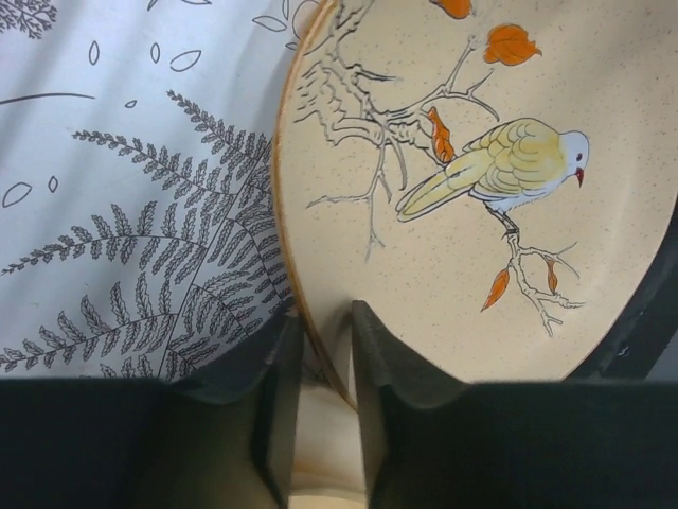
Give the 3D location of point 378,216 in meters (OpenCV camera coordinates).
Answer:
(0.017, -0.015, 0.150)

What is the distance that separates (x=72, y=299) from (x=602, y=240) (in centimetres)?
22.6

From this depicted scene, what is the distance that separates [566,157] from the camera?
7.16 inches

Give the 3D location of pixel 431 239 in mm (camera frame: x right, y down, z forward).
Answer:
(40, -8, 164)

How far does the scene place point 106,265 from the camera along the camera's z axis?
12.6 centimetres

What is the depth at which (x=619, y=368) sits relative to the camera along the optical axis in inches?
10.84

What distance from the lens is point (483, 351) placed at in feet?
0.622

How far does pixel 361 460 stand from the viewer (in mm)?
180

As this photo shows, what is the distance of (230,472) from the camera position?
0.059m

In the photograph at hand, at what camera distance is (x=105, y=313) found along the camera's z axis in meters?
0.130

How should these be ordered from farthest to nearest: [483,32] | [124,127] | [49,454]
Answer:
[483,32] > [124,127] > [49,454]

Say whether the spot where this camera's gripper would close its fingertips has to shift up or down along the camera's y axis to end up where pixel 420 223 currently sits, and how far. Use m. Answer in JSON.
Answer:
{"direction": "up", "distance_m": 0.031}

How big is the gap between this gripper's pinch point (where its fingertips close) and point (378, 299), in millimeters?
21

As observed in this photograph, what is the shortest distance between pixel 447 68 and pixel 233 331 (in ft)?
0.394

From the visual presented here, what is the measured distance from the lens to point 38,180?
113 millimetres

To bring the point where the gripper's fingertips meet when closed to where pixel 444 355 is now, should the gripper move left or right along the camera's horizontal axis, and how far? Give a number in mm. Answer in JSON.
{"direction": "right", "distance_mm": 51}

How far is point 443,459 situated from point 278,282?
11.2 cm

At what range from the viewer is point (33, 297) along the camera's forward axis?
0.120 metres

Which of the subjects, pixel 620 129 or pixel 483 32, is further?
pixel 620 129

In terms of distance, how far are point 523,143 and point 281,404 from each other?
142 millimetres

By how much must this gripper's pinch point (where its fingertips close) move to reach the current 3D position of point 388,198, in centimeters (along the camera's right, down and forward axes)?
(2.2, -3.9, 0.0)

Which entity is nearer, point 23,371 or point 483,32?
point 23,371

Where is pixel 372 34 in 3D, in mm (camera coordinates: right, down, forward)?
(13, -70, 129)

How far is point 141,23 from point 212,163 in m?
0.042

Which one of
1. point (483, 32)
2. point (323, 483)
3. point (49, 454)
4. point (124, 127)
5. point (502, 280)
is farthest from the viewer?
point (502, 280)

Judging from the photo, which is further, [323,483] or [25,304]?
[323,483]
